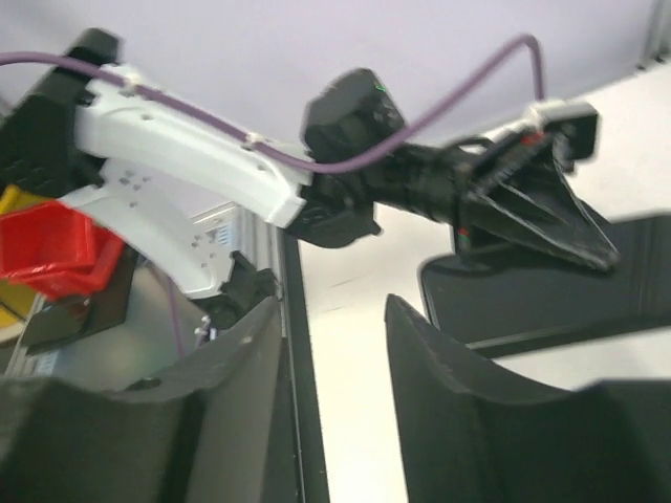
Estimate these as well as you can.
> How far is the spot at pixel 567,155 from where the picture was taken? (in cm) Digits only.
31.3
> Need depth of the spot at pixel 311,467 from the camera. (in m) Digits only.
0.485
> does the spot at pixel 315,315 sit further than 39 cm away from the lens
yes
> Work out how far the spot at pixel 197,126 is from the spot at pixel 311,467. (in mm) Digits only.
399
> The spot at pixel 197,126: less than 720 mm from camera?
yes
